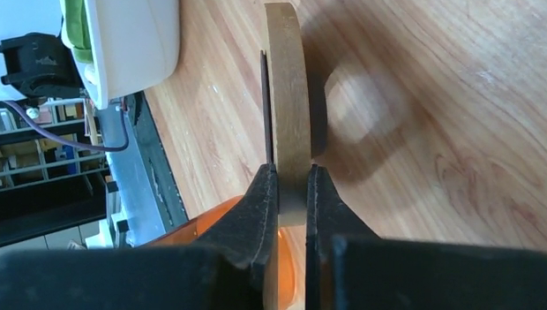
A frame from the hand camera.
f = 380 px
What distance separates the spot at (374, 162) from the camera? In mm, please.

The spot at (374, 162) sits about 171 mm away.

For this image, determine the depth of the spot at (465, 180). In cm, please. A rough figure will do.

13 cm or so.

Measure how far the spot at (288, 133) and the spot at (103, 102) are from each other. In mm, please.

About 267 mm.

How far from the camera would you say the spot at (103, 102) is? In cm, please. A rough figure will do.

The spot at (103, 102) sits about 34 cm away.

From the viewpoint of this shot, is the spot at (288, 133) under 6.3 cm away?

nope

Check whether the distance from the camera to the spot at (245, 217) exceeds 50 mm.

yep

